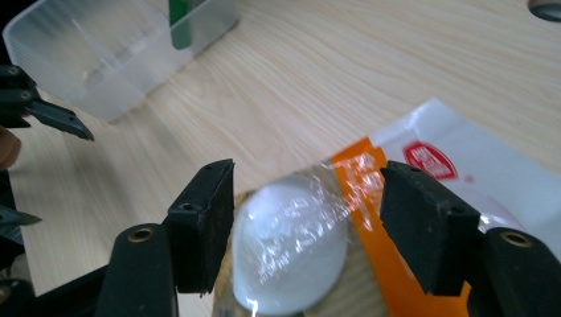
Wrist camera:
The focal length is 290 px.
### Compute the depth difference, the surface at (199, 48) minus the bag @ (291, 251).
The depth gap between the bag @ (291, 251) and the farther surface at (199, 48) is 17.2 cm.

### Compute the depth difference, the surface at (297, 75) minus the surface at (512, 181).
The depth gap between the surface at (512, 181) and the farther surface at (297, 75) is 14.9 cm.

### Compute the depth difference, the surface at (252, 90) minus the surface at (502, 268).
The depth gap between the surface at (502, 268) and the farther surface at (252, 90) is 25.0 cm.

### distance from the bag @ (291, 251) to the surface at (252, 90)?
The bag @ (291, 251) and the surface at (252, 90) are 18.6 cm apart.

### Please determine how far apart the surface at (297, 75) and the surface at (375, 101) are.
The Euclidean distance from the surface at (297, 75) to the surface at (375, 101) measures 8.6 cm.

